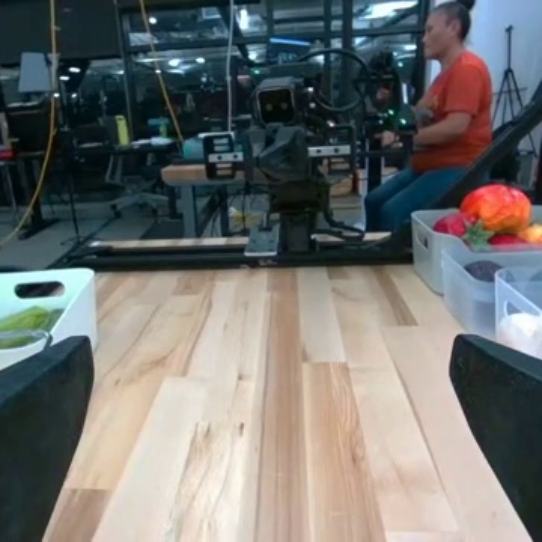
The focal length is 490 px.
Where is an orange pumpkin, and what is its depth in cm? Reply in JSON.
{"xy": [496, 204], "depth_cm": 58.8}
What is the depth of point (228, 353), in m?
0.514
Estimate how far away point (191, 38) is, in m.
3.934
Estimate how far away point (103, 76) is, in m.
3.861
